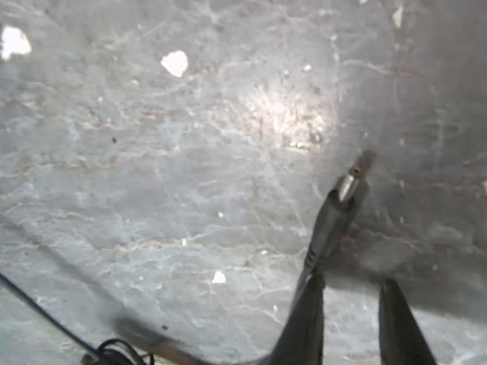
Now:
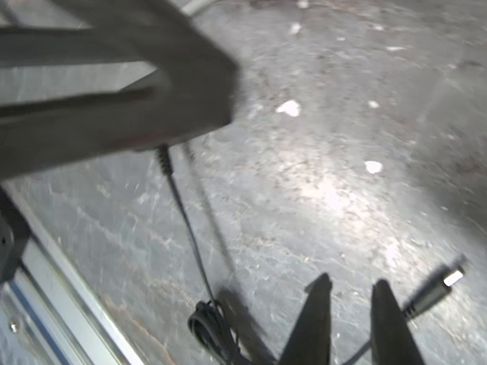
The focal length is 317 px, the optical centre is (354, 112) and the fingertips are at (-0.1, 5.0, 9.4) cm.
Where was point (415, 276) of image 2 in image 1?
[321, 190]
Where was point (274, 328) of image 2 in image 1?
[206, 333]
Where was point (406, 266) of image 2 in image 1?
[303, 185]
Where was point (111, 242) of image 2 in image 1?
out of view
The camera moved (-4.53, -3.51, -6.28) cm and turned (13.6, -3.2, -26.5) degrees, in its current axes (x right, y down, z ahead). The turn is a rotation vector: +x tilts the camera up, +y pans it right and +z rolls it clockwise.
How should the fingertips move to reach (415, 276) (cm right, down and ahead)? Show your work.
Match in image 1: (321, 190)
Lens distortion: small
Without the rotation = (321, 190) rotated by (-13.6, 3.2, 26.5) degrees = (285, 251)
Parallax in x = 285 - 415 = -130 px
Pixels from centre = 285 - 354 = -69 px
Depth = (focal length · move right - pixels from centre · move ahead) / parallax = (317 · (-4.53) - (-69) · (-6.28)) / (-130) = (-1436.01 - 433.32) / (-130) = -1869.33 / (-130) = 14.4 cm
Right of the camera ≈ 2.8 cm
Down from the camera ≈ 7.0 cm
From the fingertips = (right, down, depth) - fingertips = (2.8, 7.0, 14.4) - (-0.1, 5.0, 9.4) = (2.9, 2.0, 5.0) cm
Between the fingers? no
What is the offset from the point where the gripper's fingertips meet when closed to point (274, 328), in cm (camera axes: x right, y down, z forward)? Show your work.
Match in image 1: (206, 333)
Lens distortion: small
Without the rotation = (206, 333) rotated by (-13.6, 3.2, 26.5) degrees = (88, 345)
Parallax in x = 88 - 274 = -186 px
Pixels from centre = 88 - 354 = -266 px
Depth = (focal length · move right - pixels from centre · move ahead) / parallax = (317 · (-4.53) - (-266) · (-6.28)) / (-186) = (-1436.01 - 1670.48) / (-186) = -3106.49 / (-186) = 16.7 cm
Right of the camera ≈ -4.2 cm
Down from the camera ≈ 10.7 cm
From the fingertips = (right, down, depth) - fingertips = (-4.2, 10.7, 16.7) - (-0.1, 5.0, 9.4) = (-4.1, 5.7, 7.3) cm
Between the fingers? no
